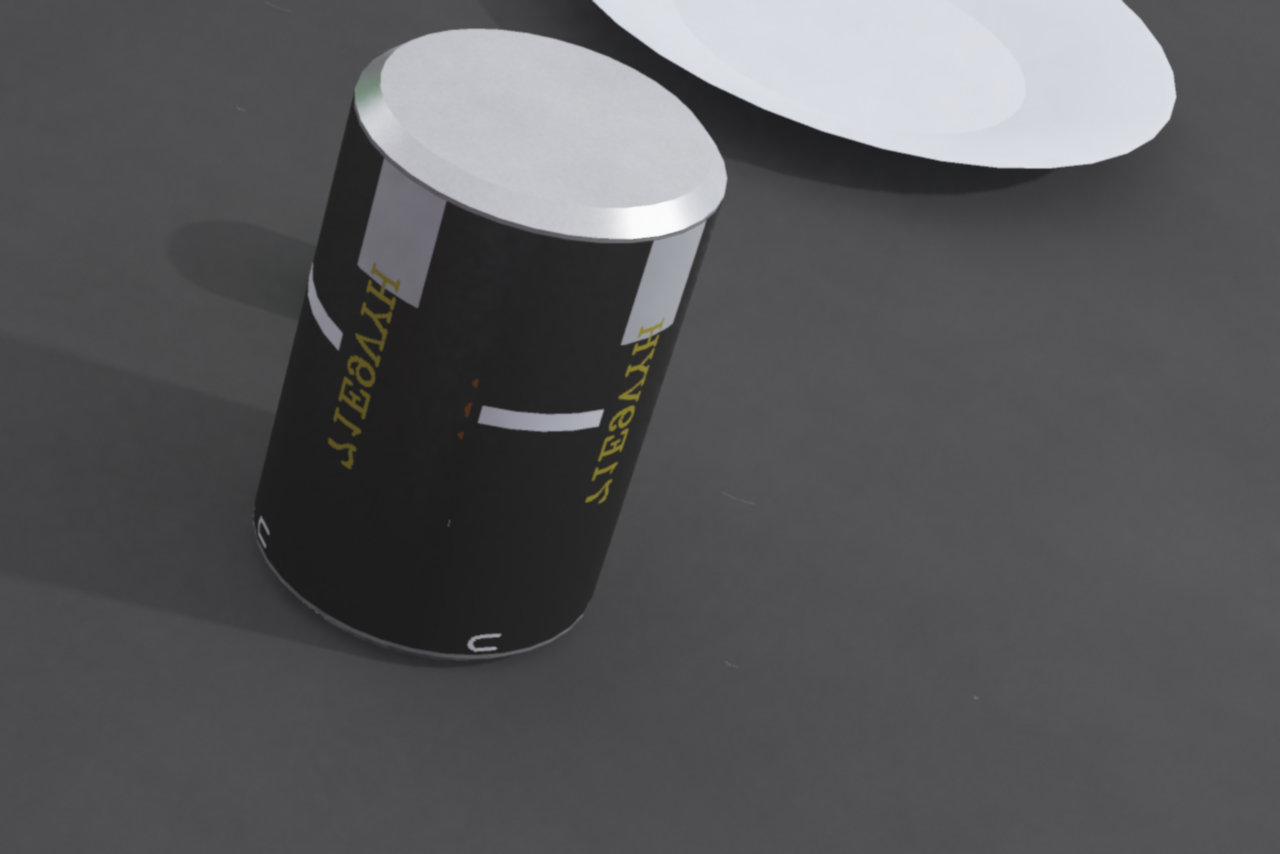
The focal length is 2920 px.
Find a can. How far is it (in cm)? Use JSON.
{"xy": [482, 340], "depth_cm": 54.7}
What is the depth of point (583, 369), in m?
0.555
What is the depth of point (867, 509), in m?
0.683
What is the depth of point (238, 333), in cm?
67.3
